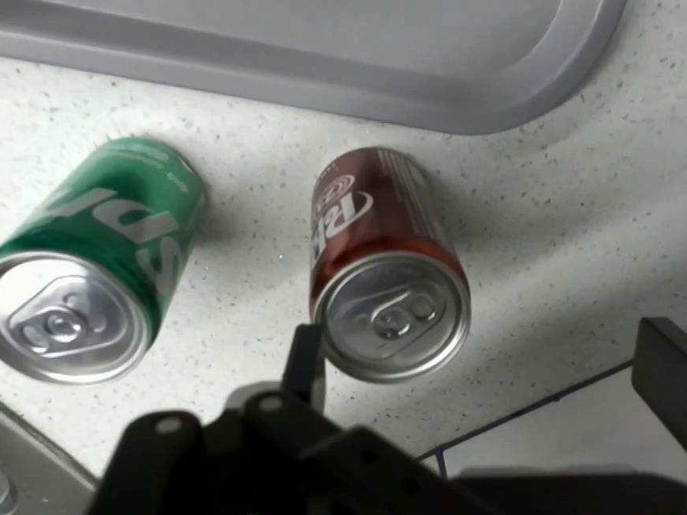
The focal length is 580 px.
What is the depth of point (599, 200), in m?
0.29
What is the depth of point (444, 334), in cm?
19.7
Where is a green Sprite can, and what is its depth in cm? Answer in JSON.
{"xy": [97, 246], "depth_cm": 18.0}
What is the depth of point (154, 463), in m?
0.10
